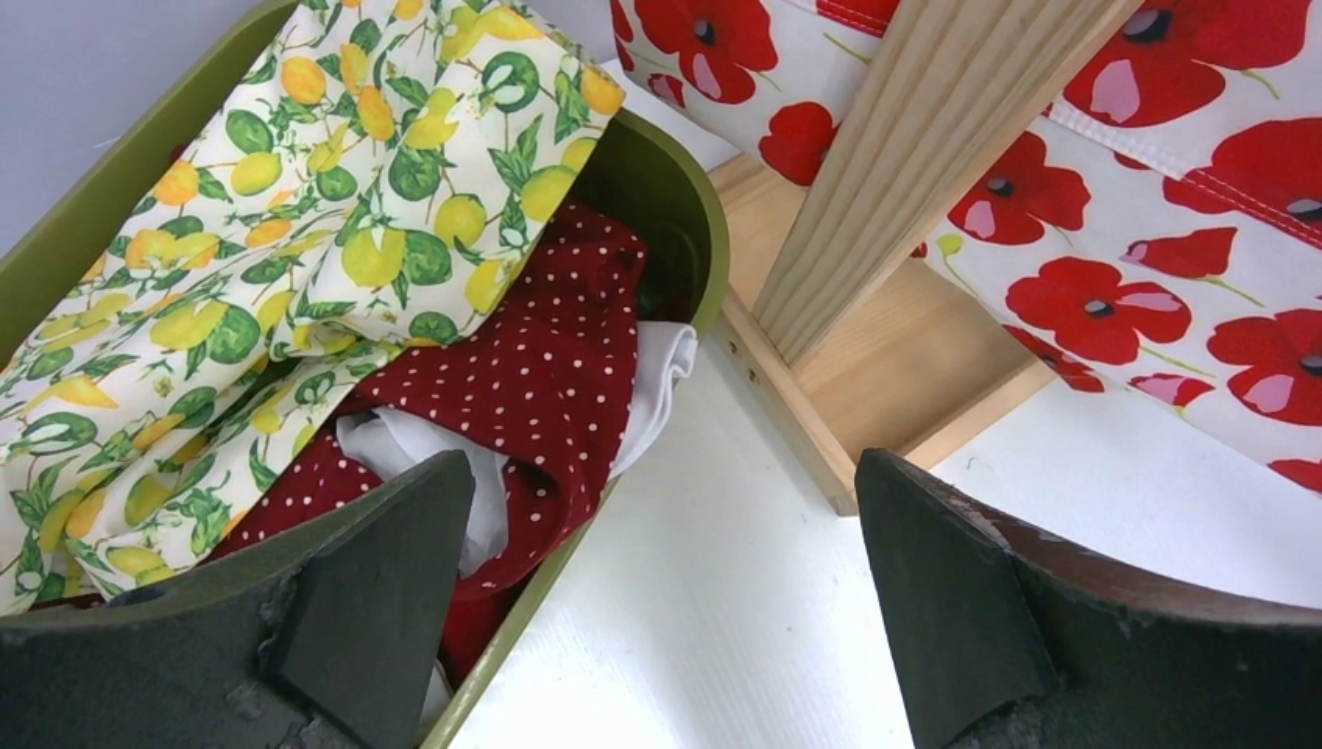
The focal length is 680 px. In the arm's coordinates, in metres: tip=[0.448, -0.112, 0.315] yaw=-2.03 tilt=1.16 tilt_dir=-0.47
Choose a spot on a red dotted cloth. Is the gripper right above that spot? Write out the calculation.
Red dotted cloth: pixel (544, 389)
Where the gripper would land: (663, 533)
Gap right in the picture ≈ -0.043 m
Gap up in the picture ≈ 0.041 m
Picture right, in the arm's axes = (cos(yaw), sin(yaw)) = (cos(-2.03), sin(-2.03)) = (-0.443, -0.896)
Picture up, in the arm's axes = (-sin(yaw), cos(yaw)) = (0.896, -0.443)
Move = gap right × picture right + gap up × picture up = -0.043 × (-0.443, -0.896) + 0.041 × (0.896, -0.443) = (0.056, 0.020) m
New position = tip + move = (0.448, -0.112) + (0.056, 0.020) = (0.504, -0.092) m
Length of the move = √(0.056² + 0.020²) = 0.059 m
Lined up (within 0.02 m)? 0.059 ≥ 0.02, so no
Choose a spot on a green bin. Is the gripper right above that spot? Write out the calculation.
Green bin: pixel (688, 203)
Where the gripper would land: (663, 533)
Gap right in the picture ≈ 0.013 m
Gap up in the picture ≈ 0.145 m
Picture right, in the arm's axes = (cos(yaw), sin(yaw)) = (cos(-2.03), sin(-2.03)) = (-0.443, -0.896)
Picture up, in the arm's axes = (-sin(yaw), cos(yaw)) = (0.896, -0.443)
Move = gap right × picture right + gap up × picture up = 0.013 × (-0.443, -0.896) + 0.145 × (0.896, -0.443) = (0.124, -0.076) m
New position = tip + move = (0.448, -0.112) + (0.124, -0.076) = (0.572, -0.188) m
Length of the move = √(0.124² + (-0.076)²) = 0.145 m
Lined up (within 0.02 m)? 0.145 ≥ 0.02, so no
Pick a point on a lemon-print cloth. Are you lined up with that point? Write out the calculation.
Lemon-print cloth: pixel (312, 234)
Where the gripper would land: (663, 533)
Gap right in the picture ≈ -0.144 m
Gap up in the picture ≈ 0.111 m
Picture right, in the arm's axes = (cos(yaw), sin(yaw)) = (cos(-2.03), sin(-2.03)) = (-0.443, -0.896)
Picture up, in the arm's axes = (-sin(yaw), cos(yaw)) = (0.896, -0.443)
Move = gap right × picture right + gap up × picture up = -0.144 × (-0.443, -0.896) + 0.111 × (0.896, -0.443) = (0.163, 0.080) m
New position = tip + move = (0.448, -0.112) + (0.163, 0.080) = (0.611, -0.032) m
Length of the move = √(0.163² + 0.080²) = 0.182 m
Lined up (within 0.02 m)? 0.182 ≥ 0.02, so no
